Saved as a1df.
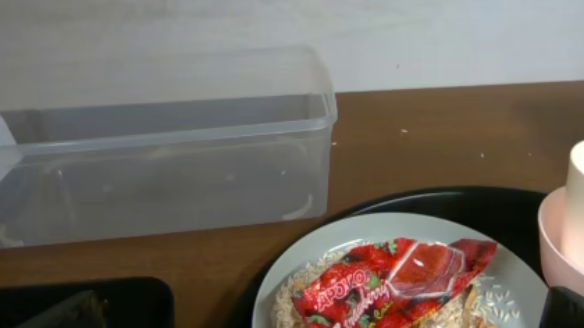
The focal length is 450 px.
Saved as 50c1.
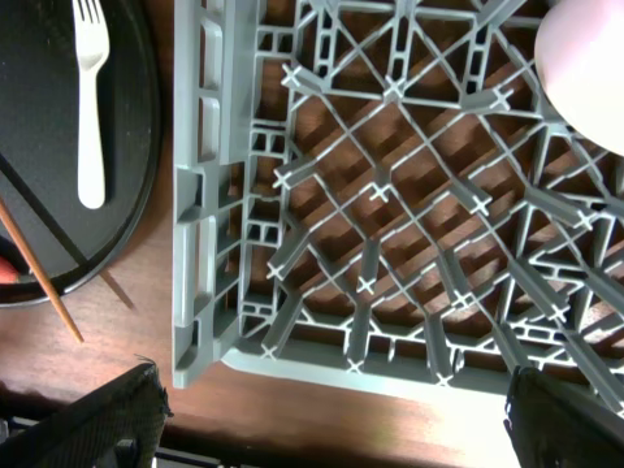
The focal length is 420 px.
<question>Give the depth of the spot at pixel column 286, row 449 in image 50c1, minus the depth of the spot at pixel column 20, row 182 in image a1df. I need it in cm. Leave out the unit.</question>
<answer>5.1</answer>
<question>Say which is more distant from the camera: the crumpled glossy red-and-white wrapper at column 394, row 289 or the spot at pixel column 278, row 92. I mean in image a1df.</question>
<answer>spot at pixel column 278, row 92</answer>
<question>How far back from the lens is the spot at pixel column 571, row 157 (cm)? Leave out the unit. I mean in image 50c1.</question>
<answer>27.7</answer>
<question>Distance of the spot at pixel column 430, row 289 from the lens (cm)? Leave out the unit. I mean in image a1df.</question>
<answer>25.9</answer>
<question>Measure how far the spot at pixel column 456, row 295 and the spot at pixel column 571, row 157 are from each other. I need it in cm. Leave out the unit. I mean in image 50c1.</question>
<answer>13.7</answer>
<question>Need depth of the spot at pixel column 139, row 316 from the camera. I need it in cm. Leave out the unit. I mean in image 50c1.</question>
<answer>38.3</answer>
